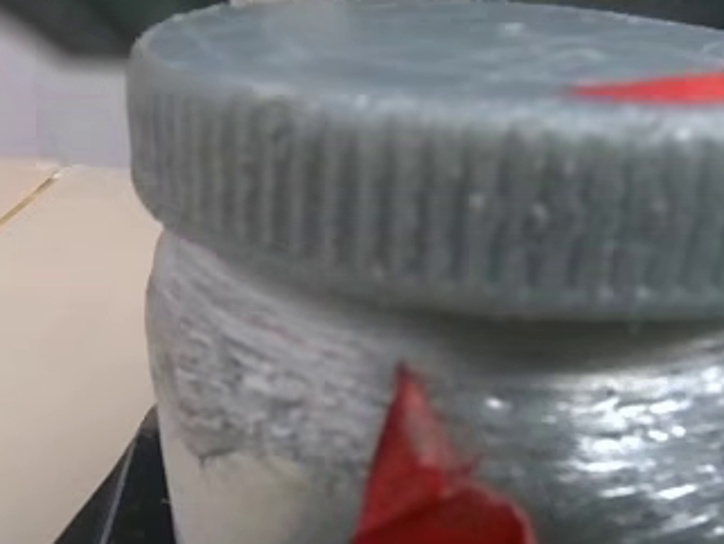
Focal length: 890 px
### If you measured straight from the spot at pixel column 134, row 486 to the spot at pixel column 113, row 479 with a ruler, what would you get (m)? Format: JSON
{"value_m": 0.003}

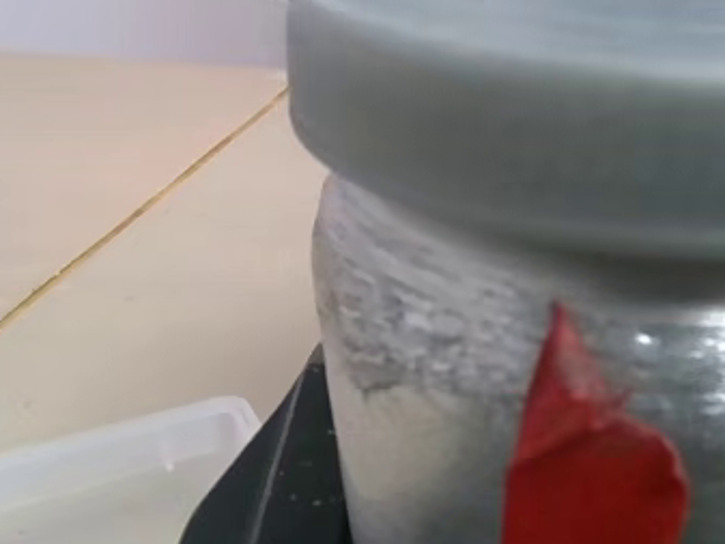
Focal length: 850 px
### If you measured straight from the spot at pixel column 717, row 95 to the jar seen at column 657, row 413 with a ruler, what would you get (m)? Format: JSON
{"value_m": 0.021}

